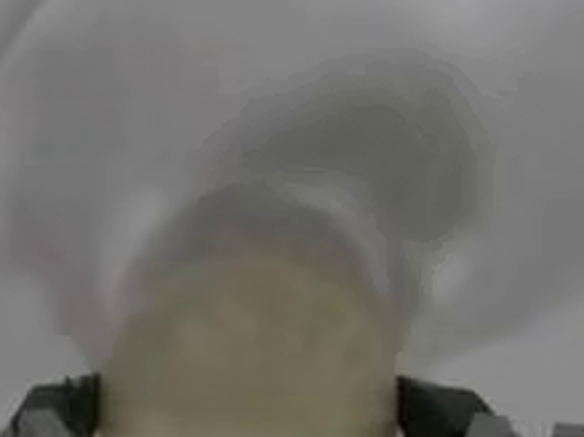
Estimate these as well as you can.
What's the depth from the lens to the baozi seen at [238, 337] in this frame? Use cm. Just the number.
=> 22.2
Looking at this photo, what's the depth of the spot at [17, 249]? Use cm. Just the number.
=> 23.2
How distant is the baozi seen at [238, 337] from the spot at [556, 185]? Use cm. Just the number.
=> 10.0
